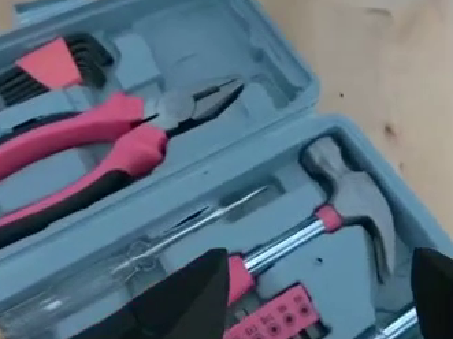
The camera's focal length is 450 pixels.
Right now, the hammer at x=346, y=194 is 10 cm from the gripper tips.
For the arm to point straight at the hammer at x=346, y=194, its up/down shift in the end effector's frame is 2 cm down.
